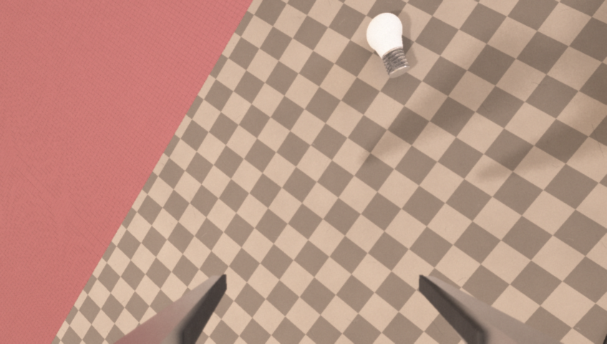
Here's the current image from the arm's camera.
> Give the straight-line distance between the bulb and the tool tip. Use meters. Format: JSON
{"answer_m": 0.177}
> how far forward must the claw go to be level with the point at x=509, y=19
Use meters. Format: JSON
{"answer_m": 0.088}
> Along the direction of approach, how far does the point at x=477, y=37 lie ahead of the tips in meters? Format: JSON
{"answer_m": 0.093}
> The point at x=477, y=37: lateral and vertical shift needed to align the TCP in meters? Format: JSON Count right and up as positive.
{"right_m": 0.127, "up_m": 0.150}
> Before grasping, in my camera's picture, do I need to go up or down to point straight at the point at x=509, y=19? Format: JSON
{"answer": "up"}
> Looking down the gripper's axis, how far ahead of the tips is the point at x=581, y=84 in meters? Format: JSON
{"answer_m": 0.074}
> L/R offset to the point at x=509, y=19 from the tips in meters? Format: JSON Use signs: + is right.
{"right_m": 0.148}
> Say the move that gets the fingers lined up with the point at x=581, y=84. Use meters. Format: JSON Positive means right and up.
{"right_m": 0.191, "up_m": 0.109}
